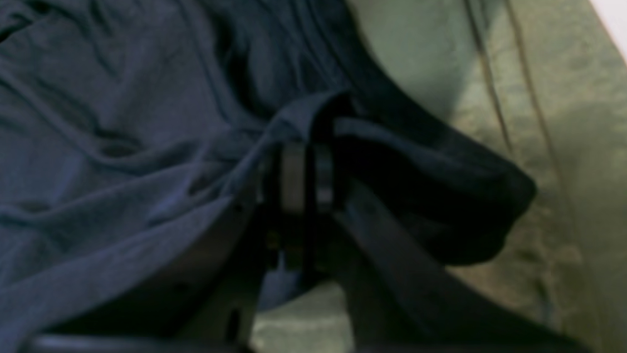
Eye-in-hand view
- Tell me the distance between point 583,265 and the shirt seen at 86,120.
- 0.275 metres
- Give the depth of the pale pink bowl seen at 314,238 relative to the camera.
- not in view
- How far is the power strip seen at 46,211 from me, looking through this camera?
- power strip not found
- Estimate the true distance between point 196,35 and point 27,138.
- 0.160 metres
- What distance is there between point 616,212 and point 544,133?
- 0.036 metres
